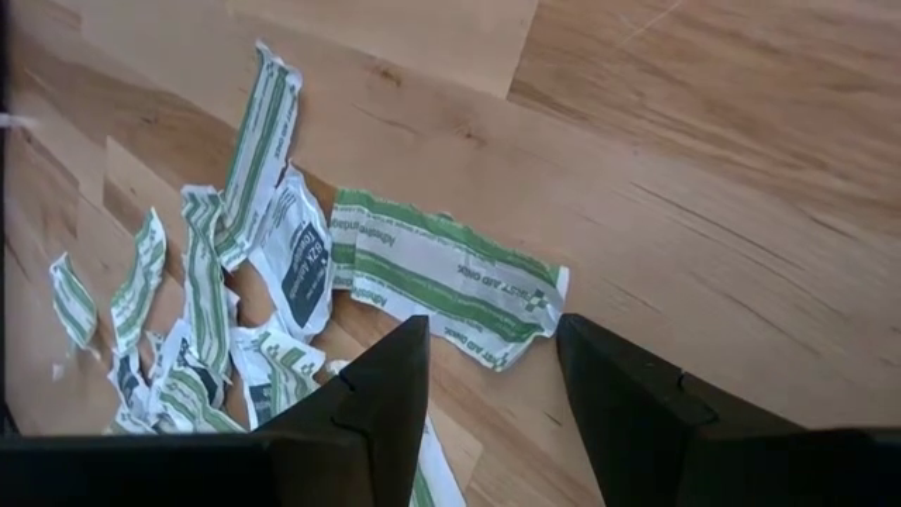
> How far would the fingers have to move in a straight line to touch the long green-and-white strip located at (451, 282)? Answer in a sentence.
Distance from the claw tips to the long green-and-white strip located at (451, 282) is estimated at 1.9 cm.
